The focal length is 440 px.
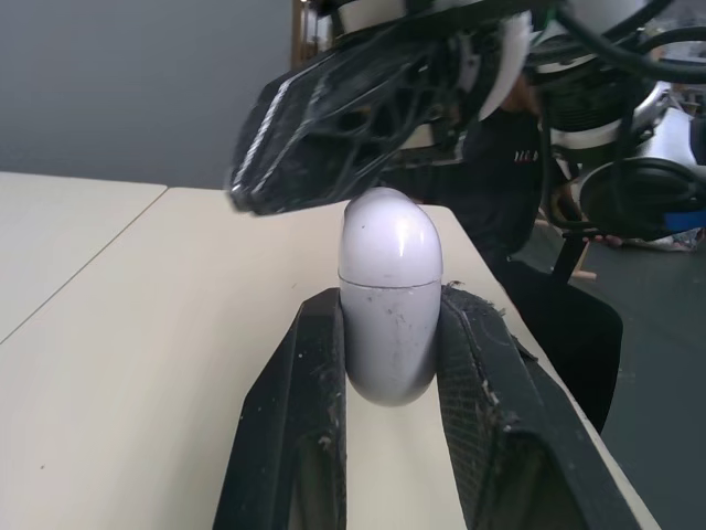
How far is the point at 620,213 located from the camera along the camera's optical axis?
0.896 feet

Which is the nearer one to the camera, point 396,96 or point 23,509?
point 396,96

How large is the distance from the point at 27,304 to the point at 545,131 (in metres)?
0.402

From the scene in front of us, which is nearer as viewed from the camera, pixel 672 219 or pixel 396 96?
pixel 396 96

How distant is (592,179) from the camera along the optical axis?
0.274 m

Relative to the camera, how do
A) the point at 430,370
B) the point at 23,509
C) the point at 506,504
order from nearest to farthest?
the point at 506,504, the point at 430,370, the point at 23,509

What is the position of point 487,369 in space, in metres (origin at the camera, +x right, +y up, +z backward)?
(0.020, -0.015, -0.065)

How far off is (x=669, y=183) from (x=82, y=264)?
464 mm

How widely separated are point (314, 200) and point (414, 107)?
0.146 ft

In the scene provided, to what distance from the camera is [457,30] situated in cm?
10.7

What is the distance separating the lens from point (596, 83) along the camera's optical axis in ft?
0.765

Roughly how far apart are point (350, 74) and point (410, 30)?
0.094ft

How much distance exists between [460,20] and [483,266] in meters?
0.451

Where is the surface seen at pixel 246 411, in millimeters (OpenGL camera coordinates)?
(-16, -21, -64)

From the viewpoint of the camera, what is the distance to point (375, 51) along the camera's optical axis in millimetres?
93

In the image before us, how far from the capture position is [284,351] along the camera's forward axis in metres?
0.074

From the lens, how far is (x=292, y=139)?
7.9cm

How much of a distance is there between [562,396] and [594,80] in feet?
0.755

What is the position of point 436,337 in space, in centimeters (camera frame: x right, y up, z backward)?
(1.6, -1.4, -8.4)

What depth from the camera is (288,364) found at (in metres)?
0.069

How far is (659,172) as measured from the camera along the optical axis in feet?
0.812

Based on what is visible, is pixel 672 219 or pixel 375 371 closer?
pixel 375 371

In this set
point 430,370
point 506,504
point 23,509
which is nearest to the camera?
point 506,504
